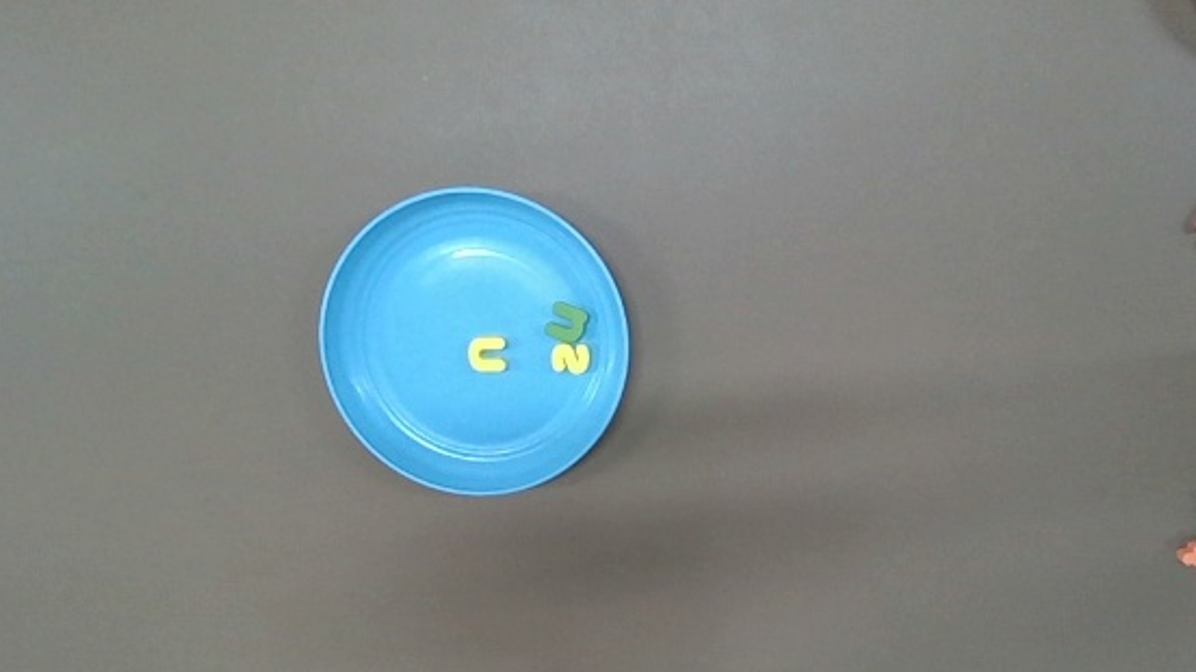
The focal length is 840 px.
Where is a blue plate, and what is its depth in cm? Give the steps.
Location: (475, 345)
Edge pixels: (321, 342), (627, 342)
Span in pixels = 627 - 321 = 306 px
Actual span: about 19.7 cm
Distance from the camera = focal length * actual span / span in pixels = 840 * 19.7 / 306 = 54.1 cm
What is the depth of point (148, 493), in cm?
59.0
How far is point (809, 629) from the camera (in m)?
0.595
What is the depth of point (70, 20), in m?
0.524
